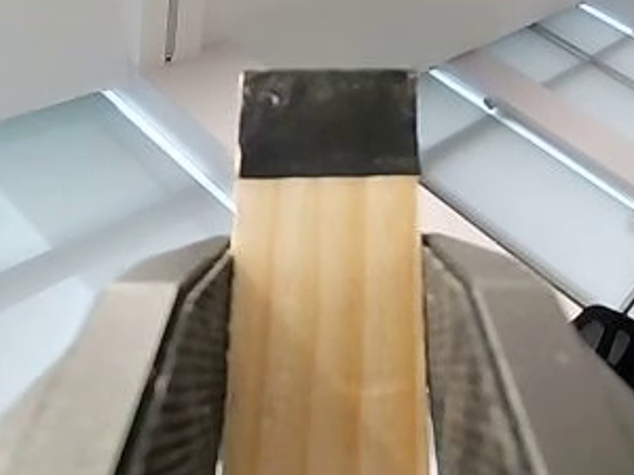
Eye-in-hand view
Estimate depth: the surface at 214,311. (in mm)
about 90 millimetres

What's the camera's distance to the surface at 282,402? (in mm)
about 92 millimetres

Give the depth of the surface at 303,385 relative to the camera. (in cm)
about 9.2 centimetres

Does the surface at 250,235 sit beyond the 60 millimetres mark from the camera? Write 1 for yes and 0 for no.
1

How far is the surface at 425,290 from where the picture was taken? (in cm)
about 9.4 centimetres

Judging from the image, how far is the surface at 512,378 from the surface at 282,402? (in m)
about 0.038 metres

